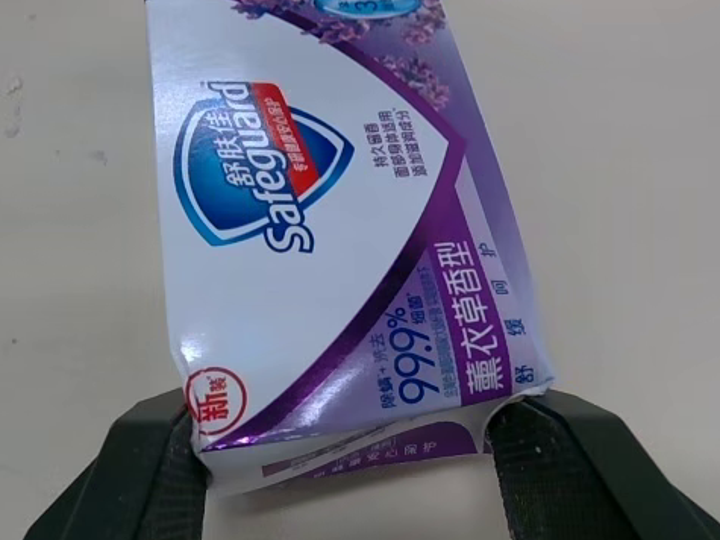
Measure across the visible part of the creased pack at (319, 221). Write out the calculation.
Physical size ≈ 5.8 cm
Edge pixels: (163, 248), (507, 190)
Size in the image = √((507 - 163)² + (248 - 190)²) = 349 px
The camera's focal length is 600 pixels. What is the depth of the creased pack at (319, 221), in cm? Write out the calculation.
Distance from the camera = focal length · physical size / size in the image = 600 · 5.8 / 349 = 10.0 cm
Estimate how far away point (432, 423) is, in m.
0.091
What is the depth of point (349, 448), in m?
0.092
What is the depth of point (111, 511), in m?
0.067
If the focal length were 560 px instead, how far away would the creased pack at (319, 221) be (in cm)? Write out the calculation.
Distance from the camera = focal length · physical size / size in the image = 560 · 5.8 / 349 = 9.3 cm
